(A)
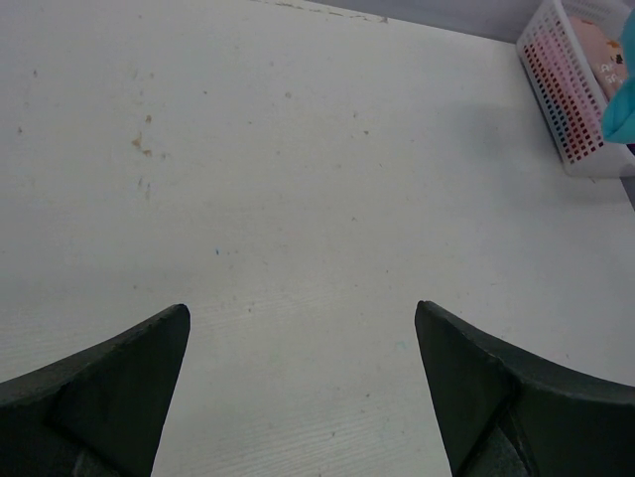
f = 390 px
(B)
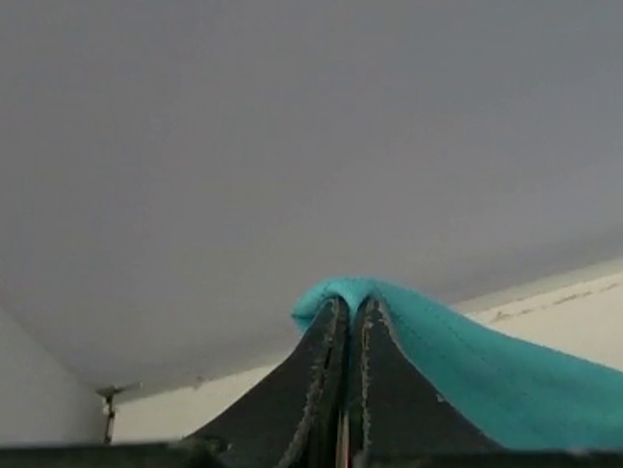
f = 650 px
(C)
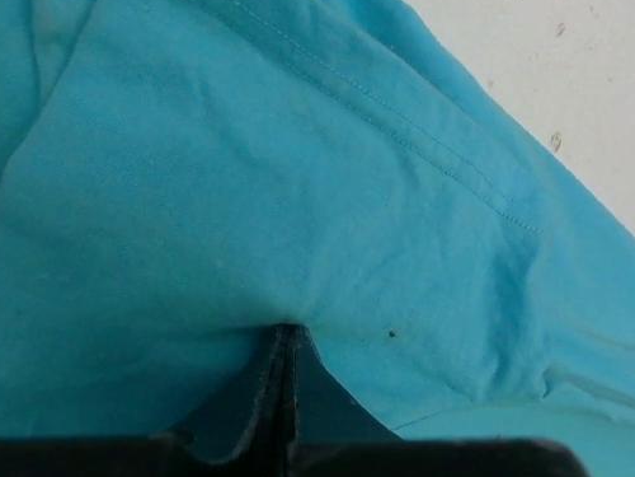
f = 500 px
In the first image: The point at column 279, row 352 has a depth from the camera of 36cm.
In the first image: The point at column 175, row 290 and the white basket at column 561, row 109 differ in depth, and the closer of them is the point at column 175, row 290.
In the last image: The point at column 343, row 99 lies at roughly 15cm from the camera.
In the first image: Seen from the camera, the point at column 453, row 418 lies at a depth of 11cm.
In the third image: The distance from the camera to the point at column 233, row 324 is 13cm.
